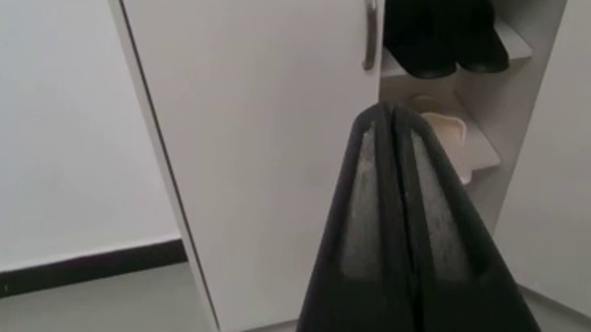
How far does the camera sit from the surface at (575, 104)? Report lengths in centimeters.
~66.3 centimeters
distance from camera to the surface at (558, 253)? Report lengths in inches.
~33.0 inches
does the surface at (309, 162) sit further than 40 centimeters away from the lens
yes
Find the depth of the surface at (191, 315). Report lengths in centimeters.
~111.1 centimeters
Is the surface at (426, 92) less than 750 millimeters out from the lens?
no
